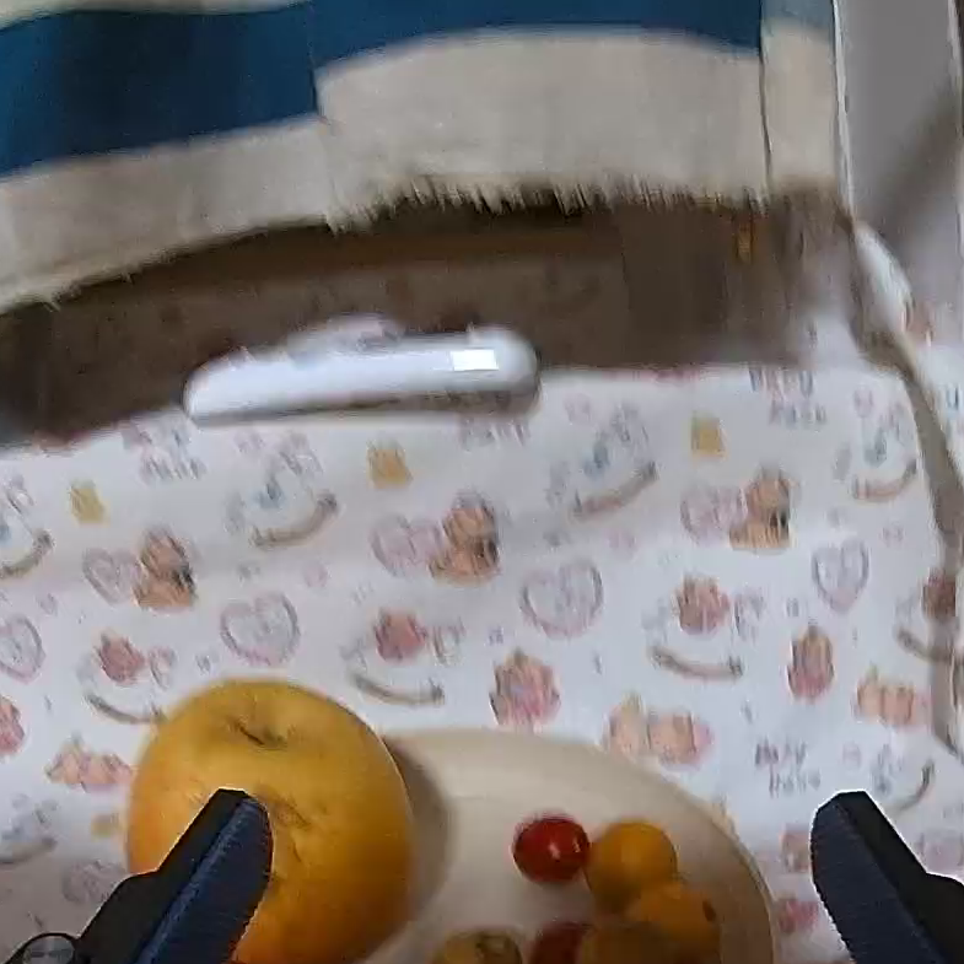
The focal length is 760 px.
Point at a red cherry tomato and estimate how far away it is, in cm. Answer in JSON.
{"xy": [553, 850], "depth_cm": 22.5}
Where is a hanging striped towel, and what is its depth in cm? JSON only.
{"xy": [151, 33], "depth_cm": 20.7}
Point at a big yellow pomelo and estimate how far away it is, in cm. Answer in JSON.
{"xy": [311, 807], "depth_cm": 17.5}
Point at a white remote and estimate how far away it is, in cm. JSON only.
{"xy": [360, 377], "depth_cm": 26.8}
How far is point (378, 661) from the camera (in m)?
0.319
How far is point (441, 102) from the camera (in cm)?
19.3
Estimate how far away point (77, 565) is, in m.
0.283
